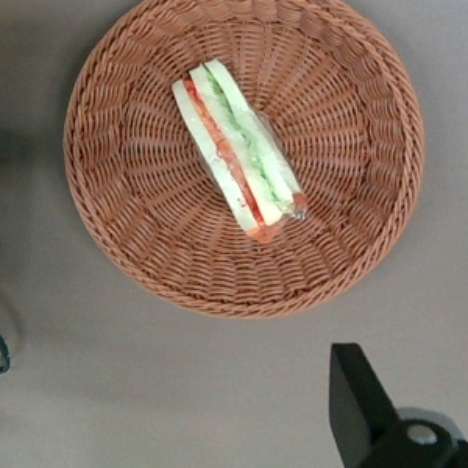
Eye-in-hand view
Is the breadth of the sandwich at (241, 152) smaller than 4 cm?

No.

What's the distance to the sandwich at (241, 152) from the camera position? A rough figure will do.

It's roughly 18 in from the lens.

